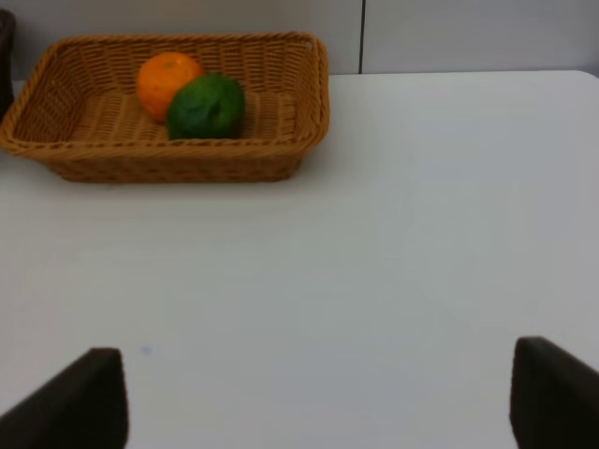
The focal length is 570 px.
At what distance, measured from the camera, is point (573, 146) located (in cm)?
57.4

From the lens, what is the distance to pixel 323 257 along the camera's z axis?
0.486 m

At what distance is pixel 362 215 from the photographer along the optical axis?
20.43 inches

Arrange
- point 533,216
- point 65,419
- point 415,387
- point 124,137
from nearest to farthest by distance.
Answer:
point 65,419, point 415,387, point 533,216, point 124,137

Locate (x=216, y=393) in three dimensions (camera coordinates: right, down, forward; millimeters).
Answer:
(-60, 118, 404)

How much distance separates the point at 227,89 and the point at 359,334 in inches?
10.32

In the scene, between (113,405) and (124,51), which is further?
(124,51)

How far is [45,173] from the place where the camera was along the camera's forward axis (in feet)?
1.877

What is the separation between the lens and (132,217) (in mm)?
526

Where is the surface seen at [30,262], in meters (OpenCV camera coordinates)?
(-0.232, 0.031, 0.493)

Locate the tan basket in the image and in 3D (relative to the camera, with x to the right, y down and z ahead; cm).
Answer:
[281,159], at (-1.9, -6.0, 51.2)

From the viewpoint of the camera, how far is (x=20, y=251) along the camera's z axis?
503mm

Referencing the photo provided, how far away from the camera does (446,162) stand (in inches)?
22.25

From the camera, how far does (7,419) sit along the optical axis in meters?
0.089

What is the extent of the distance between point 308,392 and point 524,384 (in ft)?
1.000

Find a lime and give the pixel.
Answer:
(207, 105)

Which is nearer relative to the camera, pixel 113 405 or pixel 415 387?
pixel 113 405

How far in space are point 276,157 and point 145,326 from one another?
178 mm

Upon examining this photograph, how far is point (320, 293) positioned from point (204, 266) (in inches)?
4.05
